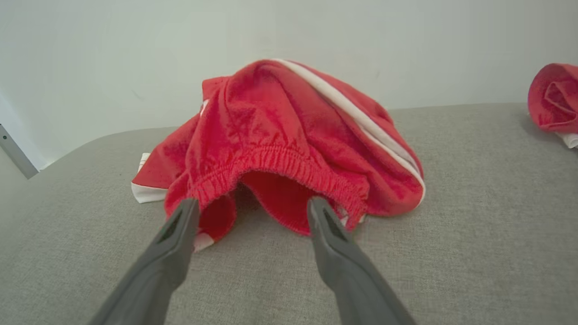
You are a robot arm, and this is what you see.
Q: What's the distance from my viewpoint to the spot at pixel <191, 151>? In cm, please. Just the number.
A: 16.7
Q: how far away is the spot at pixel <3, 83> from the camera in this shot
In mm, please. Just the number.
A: 758
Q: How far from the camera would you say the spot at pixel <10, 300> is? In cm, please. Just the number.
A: 19.7
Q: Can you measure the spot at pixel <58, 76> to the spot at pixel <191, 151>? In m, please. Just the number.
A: 0.796
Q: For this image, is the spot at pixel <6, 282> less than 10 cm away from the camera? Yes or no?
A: no
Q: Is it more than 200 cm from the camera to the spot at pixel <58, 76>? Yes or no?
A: no
